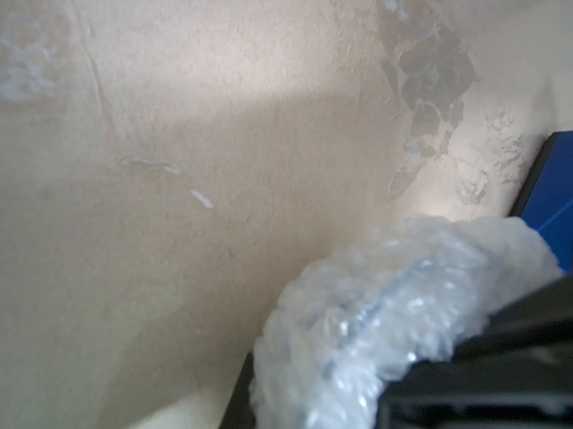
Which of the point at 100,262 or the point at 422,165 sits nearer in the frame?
the point at 100,262

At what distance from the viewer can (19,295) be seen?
0.216ft

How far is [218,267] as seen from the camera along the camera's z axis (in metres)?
0.093

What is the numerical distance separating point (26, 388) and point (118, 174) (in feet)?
0.216

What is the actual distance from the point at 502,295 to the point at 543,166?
0.810ft

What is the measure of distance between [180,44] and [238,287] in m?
0.085

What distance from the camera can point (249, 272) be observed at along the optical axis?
100mm

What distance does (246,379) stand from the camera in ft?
0.226

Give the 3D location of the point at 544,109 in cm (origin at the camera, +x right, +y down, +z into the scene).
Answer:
(23.6, -9.0, 22.7)

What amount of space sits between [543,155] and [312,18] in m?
0.269

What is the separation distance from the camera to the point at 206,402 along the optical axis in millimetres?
99

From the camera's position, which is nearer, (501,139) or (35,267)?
(35,267)

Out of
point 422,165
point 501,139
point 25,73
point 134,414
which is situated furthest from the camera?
point 501,139

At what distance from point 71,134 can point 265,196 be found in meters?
0.064

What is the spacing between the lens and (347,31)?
10.9 centimetres

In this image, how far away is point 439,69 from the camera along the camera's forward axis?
0.476 feet

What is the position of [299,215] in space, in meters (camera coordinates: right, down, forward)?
(0.005, 0.000, 0.109)

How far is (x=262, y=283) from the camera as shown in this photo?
10.4cm

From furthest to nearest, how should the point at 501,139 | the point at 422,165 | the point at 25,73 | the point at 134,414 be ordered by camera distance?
the point at 501,139
the point at 422,165
the point at 134,414
the point at 25,73

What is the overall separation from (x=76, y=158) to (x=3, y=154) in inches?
0.60

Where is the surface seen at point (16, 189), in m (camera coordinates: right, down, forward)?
(-0.074, -0.006, 0.062)

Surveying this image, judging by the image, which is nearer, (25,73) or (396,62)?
(25,73)

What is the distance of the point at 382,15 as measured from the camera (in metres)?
0.117
